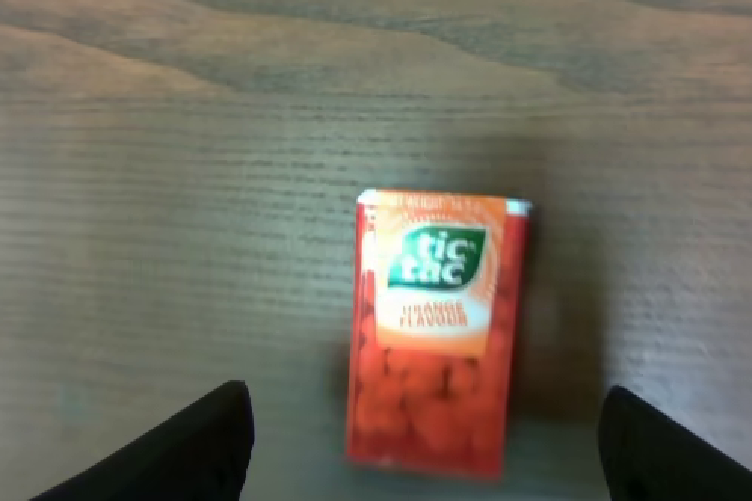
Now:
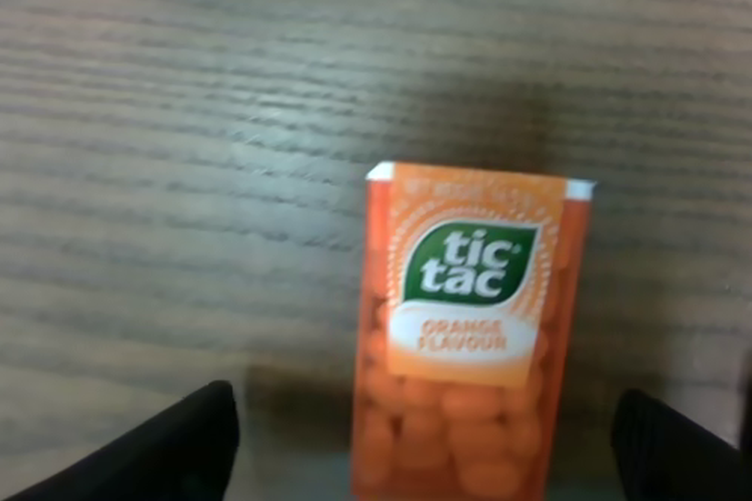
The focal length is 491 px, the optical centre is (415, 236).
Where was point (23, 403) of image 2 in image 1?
out of view
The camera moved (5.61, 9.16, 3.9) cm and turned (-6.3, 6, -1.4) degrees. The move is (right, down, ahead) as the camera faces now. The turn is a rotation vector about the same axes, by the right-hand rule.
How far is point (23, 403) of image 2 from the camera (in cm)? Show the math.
Match in image 1: out of view, so can't triangulate
Depth: about 10.2 cm
